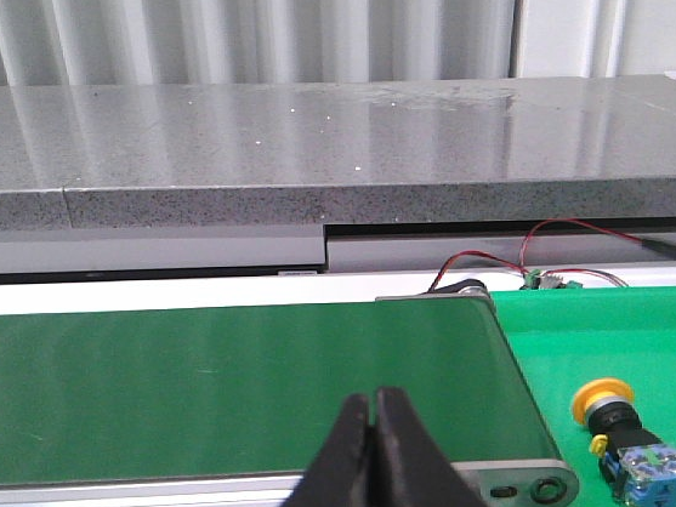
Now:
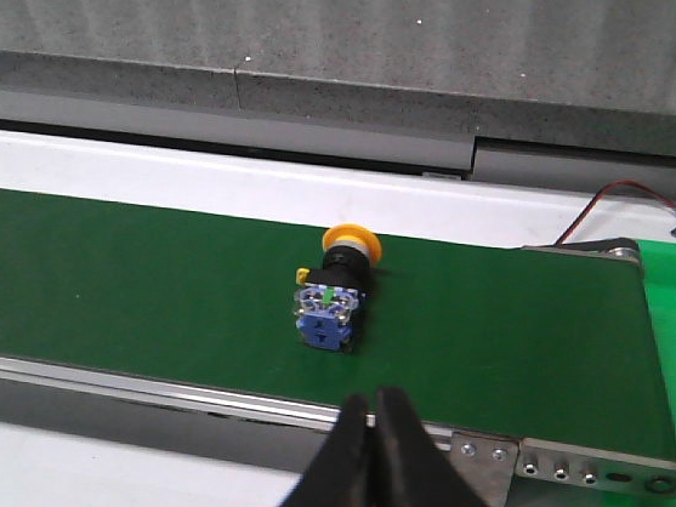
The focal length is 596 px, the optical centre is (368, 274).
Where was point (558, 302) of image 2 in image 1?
[416, 339]
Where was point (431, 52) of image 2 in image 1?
[270, 161]
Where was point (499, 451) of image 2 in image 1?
hidden
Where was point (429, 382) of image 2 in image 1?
[284, 433]
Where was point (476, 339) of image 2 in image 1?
[334, 384]
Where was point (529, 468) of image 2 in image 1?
hidden
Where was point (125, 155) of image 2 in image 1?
out of view
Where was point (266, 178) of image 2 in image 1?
[107, 298]
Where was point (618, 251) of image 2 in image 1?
[467, 290]
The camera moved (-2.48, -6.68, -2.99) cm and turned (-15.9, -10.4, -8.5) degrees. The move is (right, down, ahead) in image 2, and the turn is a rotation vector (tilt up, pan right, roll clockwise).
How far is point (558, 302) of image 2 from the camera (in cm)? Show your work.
In image 1: (416, 339)
Lens distortion: small
Without the rotation = (416, 339) rotated by (15.9, 10.4, 8.5) degrees = (531, 187)
Parallax in y = 187 - 302 = -115 px
Pixels from centre = 187 - 274 = -87 px
Depth = (focal length * move down - pixels from centre * move ahead) / parallax = (596 * (-6.68) - (-87) * (-2.99)) / (-115) = (-3981.28 - 260.13) / (-115) = -4241.41 / (-115) = 36.9 cm
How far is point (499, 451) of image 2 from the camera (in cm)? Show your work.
In image 1: hidden, so can't triangulate
Depth by eye ≈ 30.3 cm
